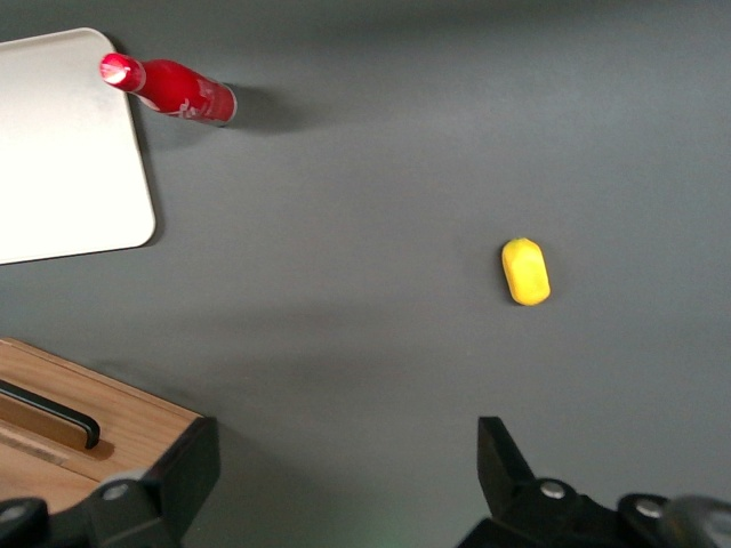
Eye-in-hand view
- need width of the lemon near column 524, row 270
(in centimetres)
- 4.7cm.
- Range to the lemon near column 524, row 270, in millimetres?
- 504mm.
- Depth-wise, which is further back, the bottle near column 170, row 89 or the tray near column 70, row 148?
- The tray.
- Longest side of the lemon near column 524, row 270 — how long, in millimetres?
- 83mm.
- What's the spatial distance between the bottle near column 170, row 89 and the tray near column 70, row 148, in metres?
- 0.253m.
